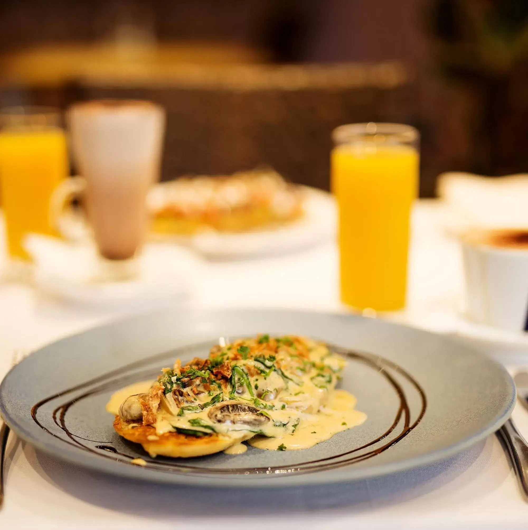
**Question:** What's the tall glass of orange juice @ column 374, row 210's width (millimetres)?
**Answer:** 53

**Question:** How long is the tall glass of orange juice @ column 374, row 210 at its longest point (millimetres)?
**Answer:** 139

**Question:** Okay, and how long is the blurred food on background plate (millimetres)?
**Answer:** 155

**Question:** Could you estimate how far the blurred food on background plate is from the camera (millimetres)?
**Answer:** 1032

